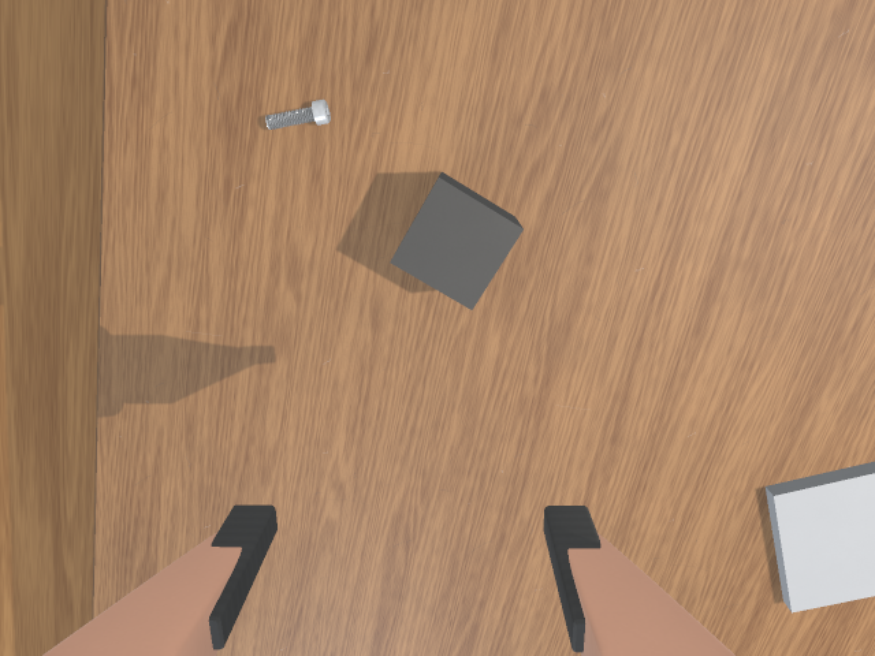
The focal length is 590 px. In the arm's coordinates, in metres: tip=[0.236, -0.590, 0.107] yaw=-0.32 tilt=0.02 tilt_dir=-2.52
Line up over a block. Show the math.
Block: at (457, 241)
Going straight down, the gripper lands at: (434, 325)
Error right in the picture: about 0.010 m
Error up in the picture: about 0.046 m
Picture right, in the arm's axes = (cos(yaw), sin(yaw)) = (cos(-0.32), sin(-0.32)) = (0.949, -0.315)
Picture up, in the arm's axes = (-sin(yaw), cos(yaw)) = (0.315, 0.949)
Move = error right * picture right + error up * picture up = 0.010 * (0.949, -0.315) + 0.046 * (0.315, 0.949) = (0.024, 0.041) m
Target = tip + move = (0.236, -0.590) + (0.024, 0.041) = (0.260, -0.549) m
Distance to move = sqrt(0.024^2 + 0.041^2) = 0.048 m
Lined up before the move (within 0.02 m)? 0.048 >= 0.02, so no
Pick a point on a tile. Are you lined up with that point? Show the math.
Tile: at (825, 536)
Going straight down, the gripper lands at: (434, 325)
Error right in the picture: about 0.191 m
Error up in the picture: about -0.106 m
Picture right, in the arm's axes = (cos(yaw), sin(yaw)) = (cos(-0.32), sin(-0.32)) = (0.949, -0.315)
Picture up, in the arm's axes = (-sin(yaw), cos(yaw)) = (0.315, 0.949)
Move = error right * picture right + error up * picture up = 0.191 * (0.949, -0.315) + (-0.106) * (0.315, 0.949) = (0.148, -0.161) m
Target = tip + move = (0.236, -0.590) + (0.148, -0.161) = (0.384, -0.751) m
Distance to move = sqrt(0.148^2 + (-0.161)^2) = 0.219 m
Lined up (within 0.02 m)? 0.219 >= 0.02, so no
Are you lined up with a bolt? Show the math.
Bolt: at (301, 116)
Going straight down, the gripper lands at: (434, 325)
Error right in the picture: about -0.052 m
Error up in the picture: about 0.091 m
Picture right, in the arm's axes = (cos(yaw), sin(yaw)) = (cos(-0.32), sin(-0.32)) = (0.949, -0.315)
Picture up, in the arm's axes = (-sin(yaw), cos(yaw)) = (0.315, 0.949)
Move = error right * picture right + error up * picture up = -0.052 * (0.949, -0.315) + 0.091 * (0.315, 0.949) = (-0.021, 0.103) m
Target = tip + move = (0.236, -0.590) + (-0.021, 0.103) = (0.215, -0.487) m
Distance to move = sqrt((-0.021)^2 + 0.103^2) = 0.105 m
Lined up (within 0.02 m)? 0.105 >= 0.02, so no
